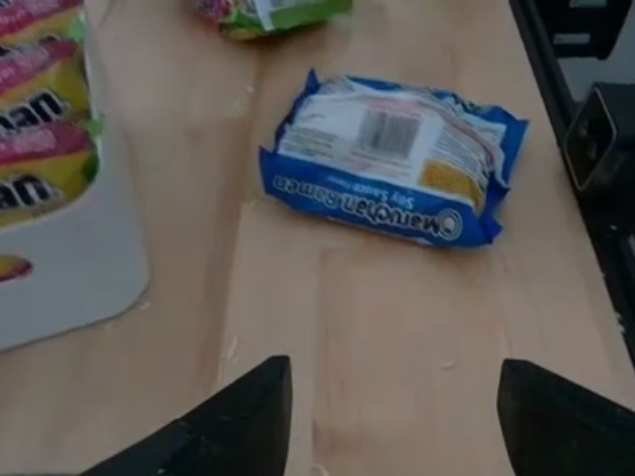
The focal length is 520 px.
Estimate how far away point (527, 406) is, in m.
0.090
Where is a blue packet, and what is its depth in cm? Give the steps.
Position in the image: (390, 160)
Edge pixels: (370, 229), (408, 87)
Size in pixels = √((408 − 370)² + (229 − 87)²) = 147 px
Actual size ≈ 8.0 cm
Depth = focal length × actual size / size in pixels = 520 × 8.0 / 147 = 28.3 cm
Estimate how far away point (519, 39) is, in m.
0.404
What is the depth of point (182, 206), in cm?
30.8
